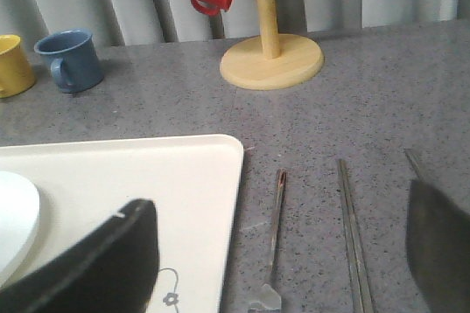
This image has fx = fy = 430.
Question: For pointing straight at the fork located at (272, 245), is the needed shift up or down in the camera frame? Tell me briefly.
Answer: Direction: down.

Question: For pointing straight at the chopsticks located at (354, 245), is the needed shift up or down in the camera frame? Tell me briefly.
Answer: Direction: down.

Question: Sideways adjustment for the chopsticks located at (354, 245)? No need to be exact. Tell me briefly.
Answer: It's 0.06 metres right.

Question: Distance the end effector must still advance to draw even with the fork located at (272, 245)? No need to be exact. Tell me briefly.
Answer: 0.20 metres or so.

